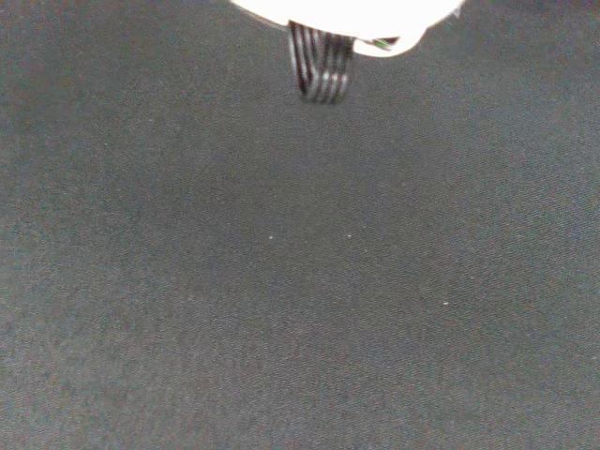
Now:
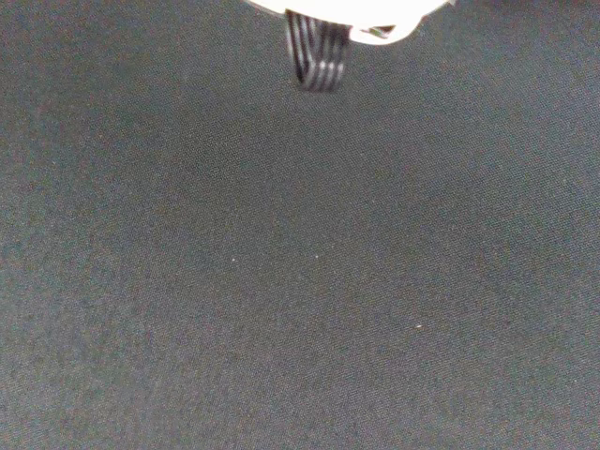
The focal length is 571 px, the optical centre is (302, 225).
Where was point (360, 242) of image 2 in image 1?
[390, 222]
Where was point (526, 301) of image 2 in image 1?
[547, 281]
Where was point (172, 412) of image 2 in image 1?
[209, 382]
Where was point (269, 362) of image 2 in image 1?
[302, 335]
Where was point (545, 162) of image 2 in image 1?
[564, 150]
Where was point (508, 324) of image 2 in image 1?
[530, 303]
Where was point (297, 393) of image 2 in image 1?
[329, 365]
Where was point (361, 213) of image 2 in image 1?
[391, 195]
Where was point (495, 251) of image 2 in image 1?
[518, 233]
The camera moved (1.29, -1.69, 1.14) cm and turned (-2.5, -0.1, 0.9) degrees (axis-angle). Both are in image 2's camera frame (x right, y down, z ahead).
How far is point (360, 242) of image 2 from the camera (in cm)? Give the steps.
Same point in image 1: (390, 222)
Lens distortion: small
Without the rotation = (390, 222) rotated by (2.5, 0.1, -0.9) degrees = (391, 196)
Shift in y = 196 - 242 = -46 px
Pixels from centre = 196 - 225 = -29 px
Depth = (focal length * move down - pixels from centre * move ahead) / shift = (571 * (-1.69) - (-29) * 1.14) / (-46) = (-964.99 - (-33.06)) / (-46) = -931.93 / (-46) = 20.3 cm
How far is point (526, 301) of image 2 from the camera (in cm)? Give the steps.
Same point in image 1: (547, 281)
Lens distortion: small
Without the rotation = (547, 281) rotated by (2.5, 0.1, -0.9) degrees = (548, 252)
Shift in y = 252 - 301 = -49 px
Pixels from centre = 252 - 225 = 27 px
Depth = (focal length * move down - pixels from centre * move ahead) / shift = (571 * (-1.69) - 27 * 1.14) / (-49) = (-964.99 - 30.78) / (-49) = -995.77 / (-49) = 20.3 cm
